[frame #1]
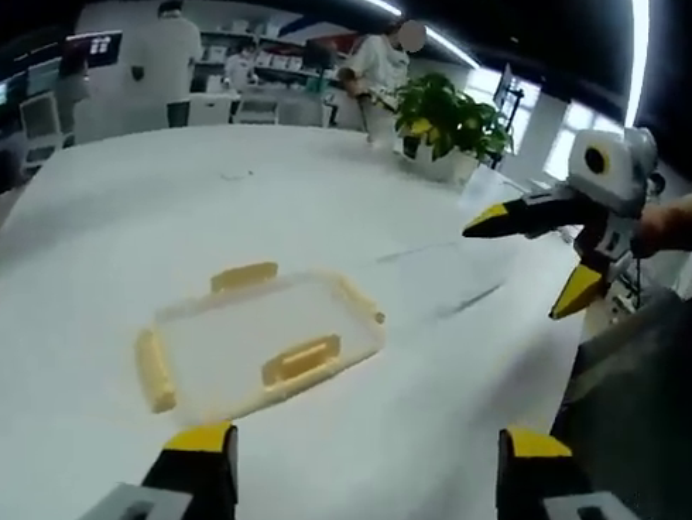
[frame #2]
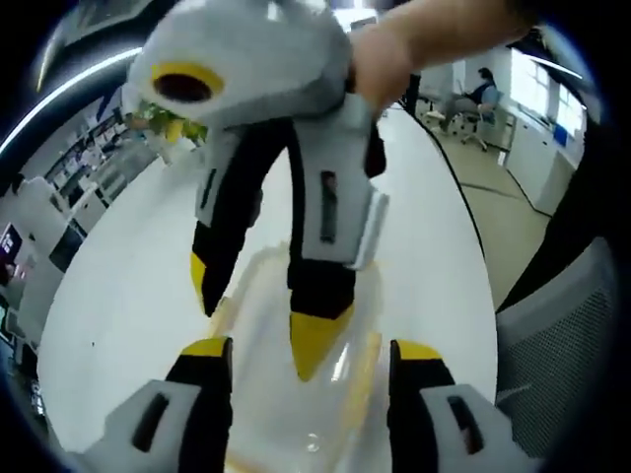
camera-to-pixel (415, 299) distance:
20 cm
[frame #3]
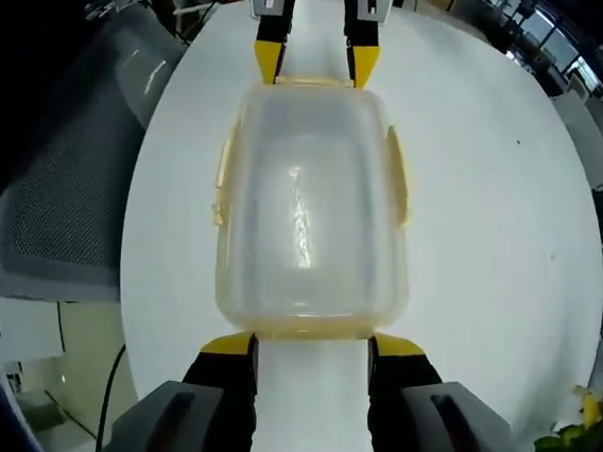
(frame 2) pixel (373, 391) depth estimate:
15 cm
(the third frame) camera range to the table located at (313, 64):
25 cm
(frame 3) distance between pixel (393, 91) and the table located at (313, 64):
11 cm
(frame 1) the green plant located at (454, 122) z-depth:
74 cm
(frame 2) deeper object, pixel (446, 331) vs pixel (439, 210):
pixel (439, 210)
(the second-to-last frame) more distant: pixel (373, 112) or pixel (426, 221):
pixel (426, 221)
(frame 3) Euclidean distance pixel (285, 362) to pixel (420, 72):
43 cm
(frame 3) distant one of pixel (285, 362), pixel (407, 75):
pixel (407, 75)
